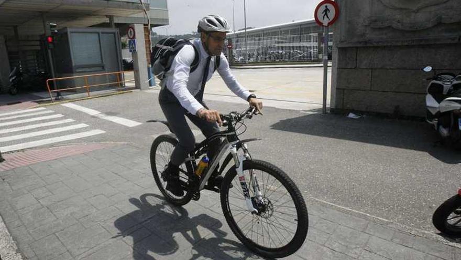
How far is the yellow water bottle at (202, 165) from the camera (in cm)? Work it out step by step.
Edge pixels: (207, 157), (195, 174)
True size: about 20.4 cm
Apparent size = sqrt((207 - 195)^2 + (174 - 157)^2) = 21 px
Focal length: about 320 px
Depth = focal length * true size / apparent size = 320 * 20.4 / 21 = 310.9 cm
